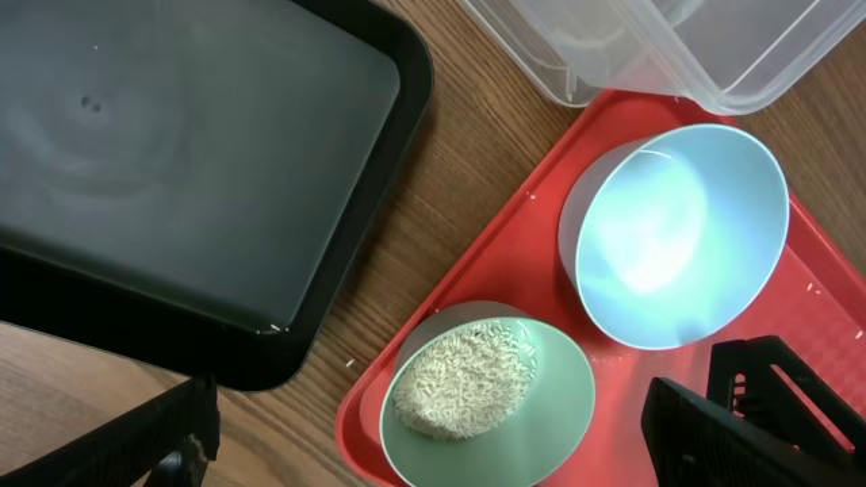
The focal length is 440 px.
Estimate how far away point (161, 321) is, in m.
0.225
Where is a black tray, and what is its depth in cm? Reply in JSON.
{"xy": [181, 333], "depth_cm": 22.4}
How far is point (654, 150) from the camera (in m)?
0.247
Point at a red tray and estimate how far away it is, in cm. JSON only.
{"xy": [807, 309], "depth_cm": 31.0}
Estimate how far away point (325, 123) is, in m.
0.218
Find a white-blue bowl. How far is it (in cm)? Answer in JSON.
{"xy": [678, 211], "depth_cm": 26.5}
